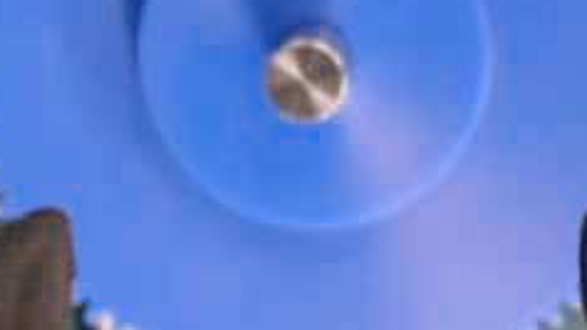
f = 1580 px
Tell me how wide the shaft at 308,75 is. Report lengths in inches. roughly 0.5 inches
